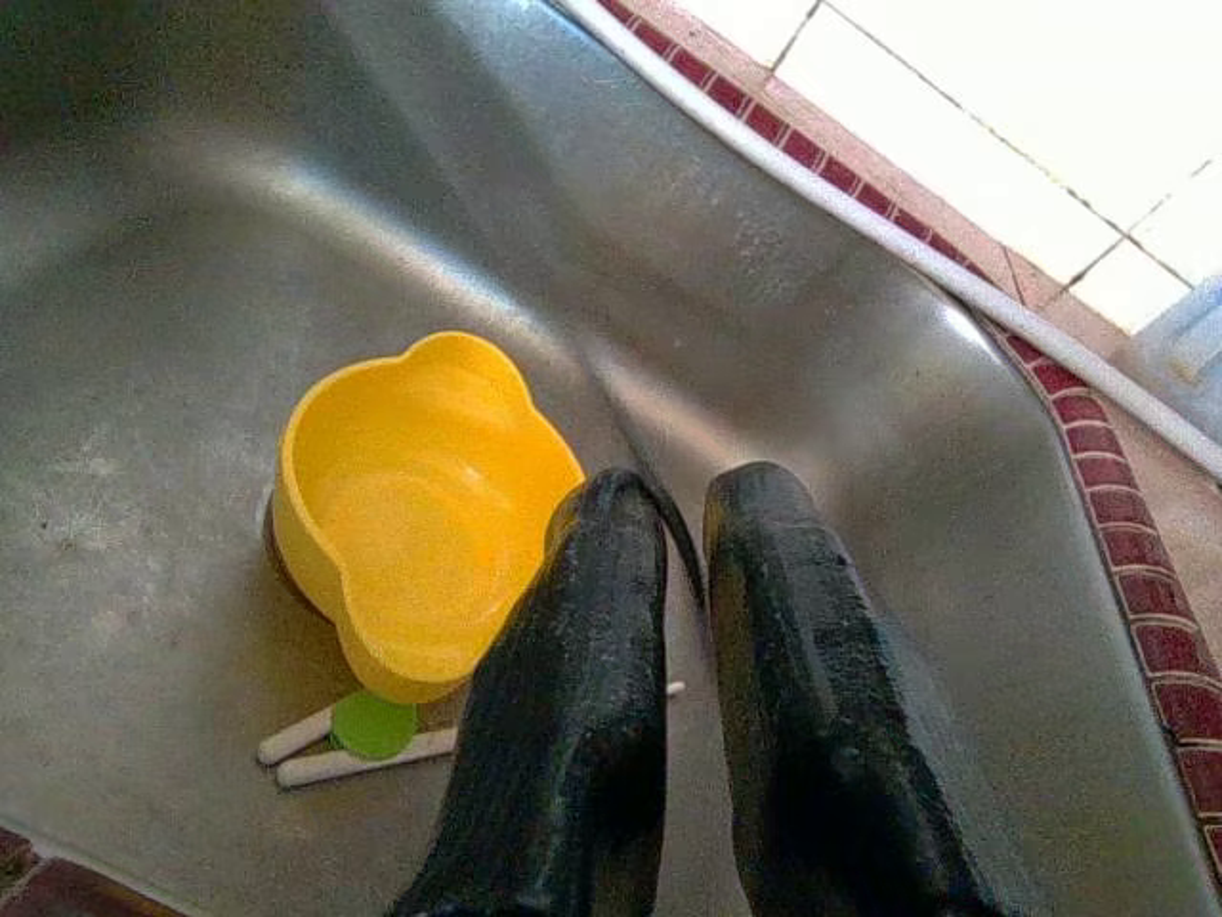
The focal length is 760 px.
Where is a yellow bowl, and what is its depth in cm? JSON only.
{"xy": [415, 501], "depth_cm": 28.2}
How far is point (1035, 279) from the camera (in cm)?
37.8
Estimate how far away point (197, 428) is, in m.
0.272
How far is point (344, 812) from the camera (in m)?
0.229
